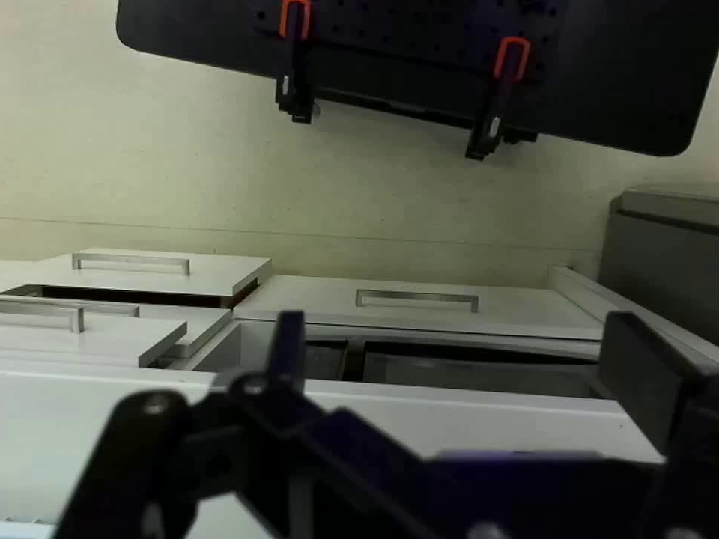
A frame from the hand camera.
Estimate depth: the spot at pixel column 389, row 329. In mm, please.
1030 mm, roughly.
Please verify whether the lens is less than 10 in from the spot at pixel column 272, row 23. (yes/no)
No.
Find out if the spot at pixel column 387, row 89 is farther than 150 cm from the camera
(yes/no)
No.
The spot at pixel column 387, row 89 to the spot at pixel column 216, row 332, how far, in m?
Best guess: 0.537 m.
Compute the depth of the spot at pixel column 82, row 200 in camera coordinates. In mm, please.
That's 1561 mm.
